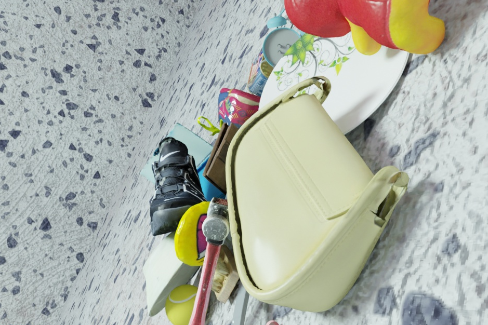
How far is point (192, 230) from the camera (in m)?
0.643
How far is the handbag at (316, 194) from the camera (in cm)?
50.6
